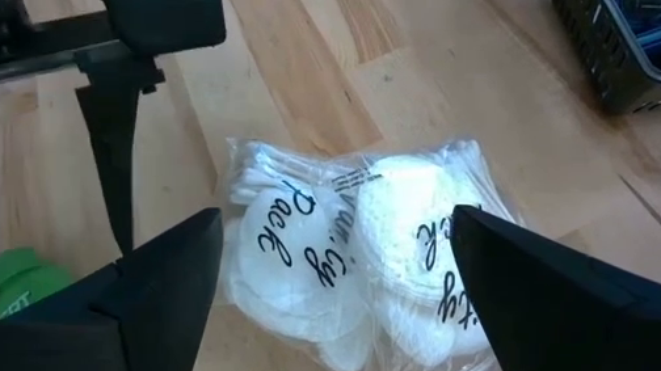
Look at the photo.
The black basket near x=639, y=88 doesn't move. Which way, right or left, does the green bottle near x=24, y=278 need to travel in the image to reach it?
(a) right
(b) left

(a)

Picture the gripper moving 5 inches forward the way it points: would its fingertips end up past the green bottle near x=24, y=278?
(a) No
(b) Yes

(b)

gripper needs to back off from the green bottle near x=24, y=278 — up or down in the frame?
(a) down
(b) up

(b)

